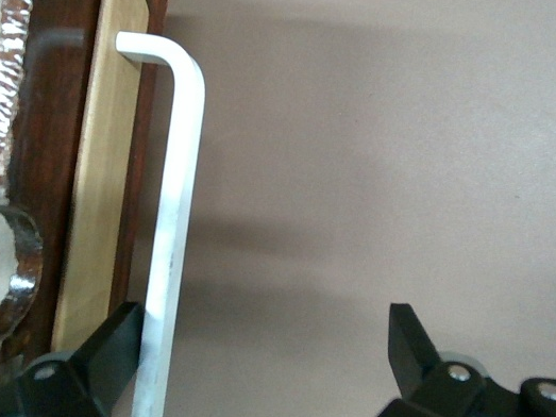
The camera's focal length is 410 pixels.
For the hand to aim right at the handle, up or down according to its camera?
up
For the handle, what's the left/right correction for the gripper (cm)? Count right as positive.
-4.3
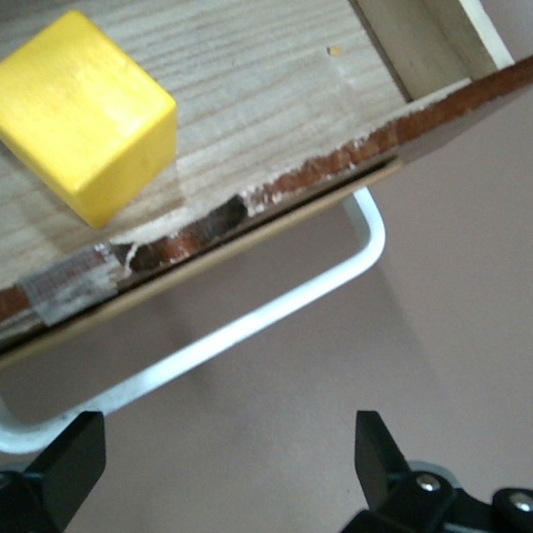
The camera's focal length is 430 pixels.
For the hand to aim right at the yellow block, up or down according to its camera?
up
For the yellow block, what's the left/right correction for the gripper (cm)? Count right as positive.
-5.2
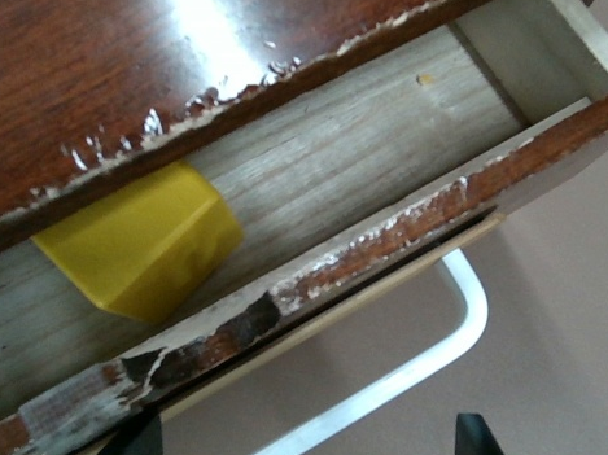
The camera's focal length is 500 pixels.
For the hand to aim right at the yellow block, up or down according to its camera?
up
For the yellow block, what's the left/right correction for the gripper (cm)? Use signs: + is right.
-4.9
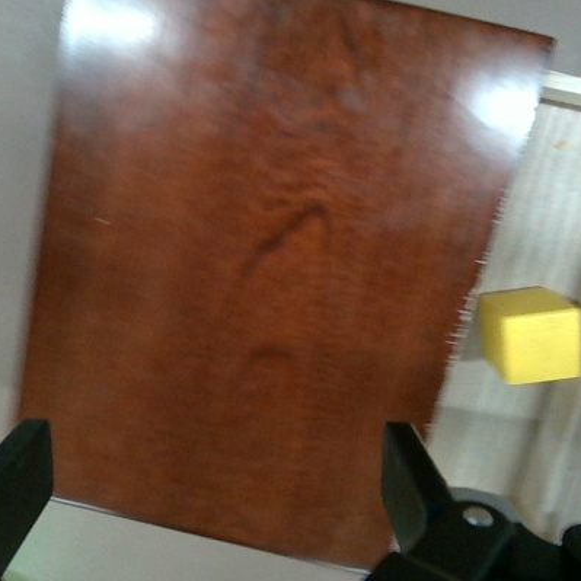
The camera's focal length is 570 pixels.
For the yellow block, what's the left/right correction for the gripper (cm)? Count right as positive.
19.1
